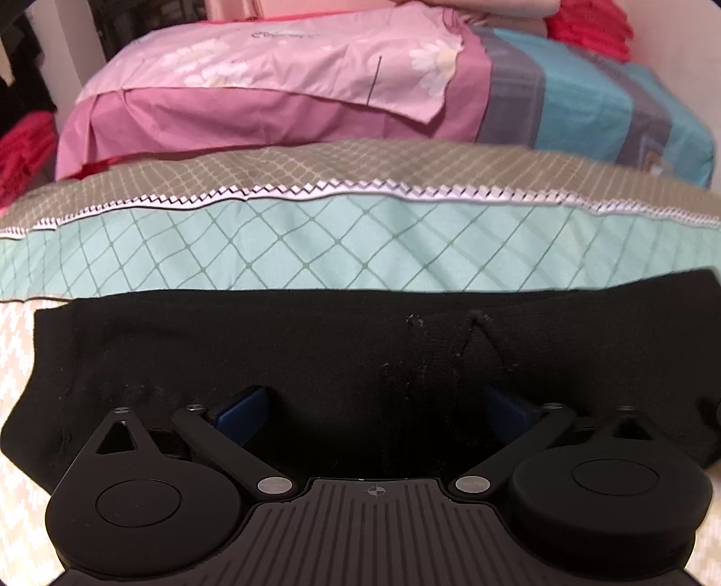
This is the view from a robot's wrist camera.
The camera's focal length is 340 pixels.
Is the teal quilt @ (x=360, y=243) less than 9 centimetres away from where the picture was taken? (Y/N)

N

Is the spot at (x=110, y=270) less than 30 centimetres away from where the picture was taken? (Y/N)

Y

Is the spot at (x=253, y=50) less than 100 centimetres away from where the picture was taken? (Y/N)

Y

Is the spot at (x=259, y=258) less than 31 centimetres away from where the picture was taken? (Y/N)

Y

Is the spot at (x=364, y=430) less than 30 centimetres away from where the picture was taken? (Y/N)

Y

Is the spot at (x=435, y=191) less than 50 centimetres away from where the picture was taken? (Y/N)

Y

